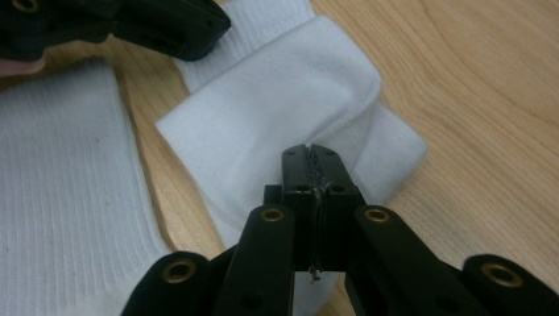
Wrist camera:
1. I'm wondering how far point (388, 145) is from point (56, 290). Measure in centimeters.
Approx. 13.0 cm.
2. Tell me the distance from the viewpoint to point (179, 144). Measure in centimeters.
Approx. 9.8 cm.
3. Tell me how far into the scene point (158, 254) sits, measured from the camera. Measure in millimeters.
Approx. 107 mm.
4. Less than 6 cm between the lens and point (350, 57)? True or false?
False.
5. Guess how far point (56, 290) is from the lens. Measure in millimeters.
Approx. 103 mm.
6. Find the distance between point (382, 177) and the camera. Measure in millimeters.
Approx. 95 mm.
